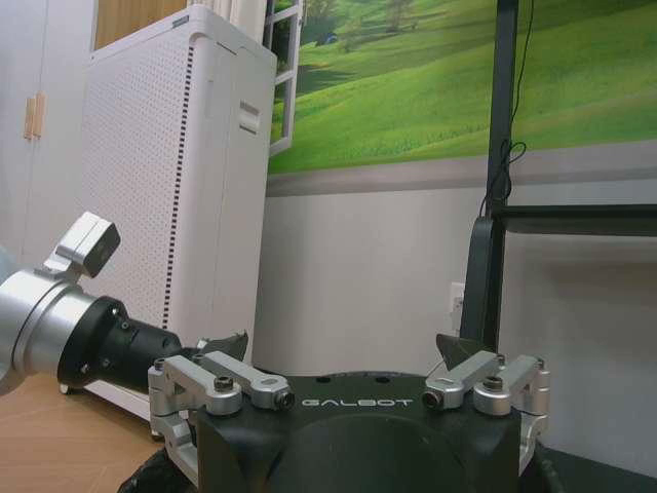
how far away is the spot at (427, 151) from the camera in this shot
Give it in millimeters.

889 mm

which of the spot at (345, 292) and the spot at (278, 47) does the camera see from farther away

the spot at (278, 47)

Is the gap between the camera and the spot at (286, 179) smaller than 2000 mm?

yes

